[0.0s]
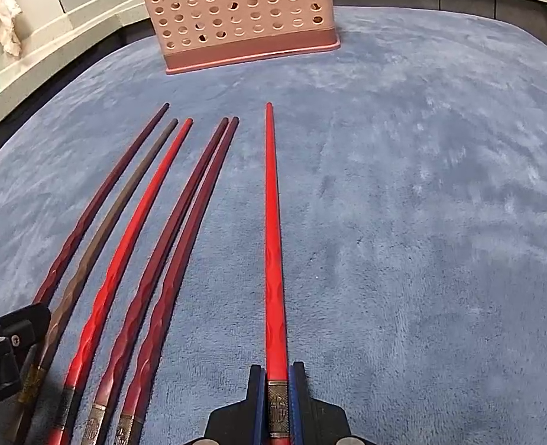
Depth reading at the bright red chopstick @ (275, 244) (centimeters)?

16.2 cm

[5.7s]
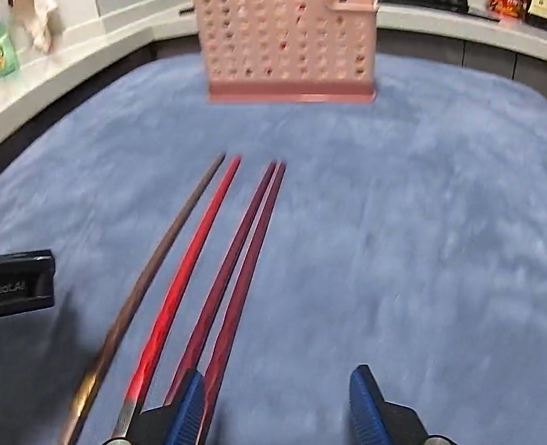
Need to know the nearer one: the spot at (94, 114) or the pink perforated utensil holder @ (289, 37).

the pink perforated utensil holder @ (289, 37)

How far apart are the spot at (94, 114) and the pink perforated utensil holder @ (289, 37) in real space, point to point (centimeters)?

27.2 cm

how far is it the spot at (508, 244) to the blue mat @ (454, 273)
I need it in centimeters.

5.4 cm

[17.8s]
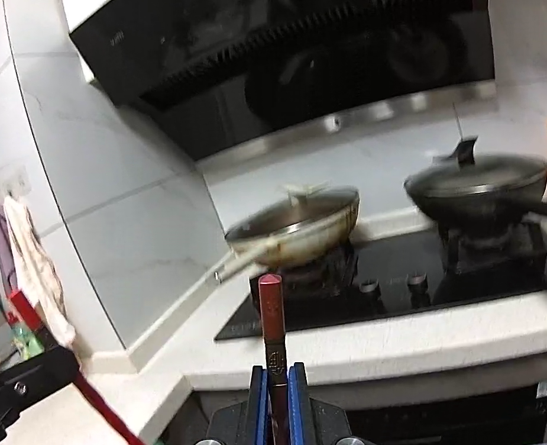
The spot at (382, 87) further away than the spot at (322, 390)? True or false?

true

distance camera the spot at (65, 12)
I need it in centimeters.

71.1 cm

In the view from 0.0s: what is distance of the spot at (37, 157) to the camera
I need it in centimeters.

30.4 cm

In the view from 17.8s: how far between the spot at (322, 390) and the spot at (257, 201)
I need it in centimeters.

69.0 cm

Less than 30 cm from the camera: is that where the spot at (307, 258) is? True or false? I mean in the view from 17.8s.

false

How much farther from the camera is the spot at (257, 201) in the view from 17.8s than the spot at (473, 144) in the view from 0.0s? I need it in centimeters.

95.6 cm

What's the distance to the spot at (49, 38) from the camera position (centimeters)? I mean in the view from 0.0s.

72.1 cm

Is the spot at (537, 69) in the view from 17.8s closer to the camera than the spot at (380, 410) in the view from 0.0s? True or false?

false

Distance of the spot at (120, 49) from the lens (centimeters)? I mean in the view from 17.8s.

72.8 cm

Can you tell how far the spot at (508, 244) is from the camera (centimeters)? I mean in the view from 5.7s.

20.0 cm

